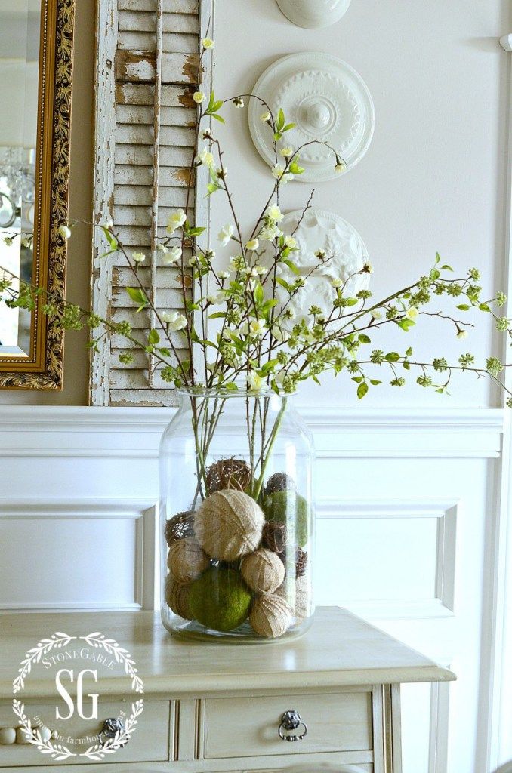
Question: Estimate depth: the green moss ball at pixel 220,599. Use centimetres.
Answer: 190 cm

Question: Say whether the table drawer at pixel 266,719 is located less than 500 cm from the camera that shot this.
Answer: yep

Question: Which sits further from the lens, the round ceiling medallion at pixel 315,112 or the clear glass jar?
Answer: the round ceiling medallion

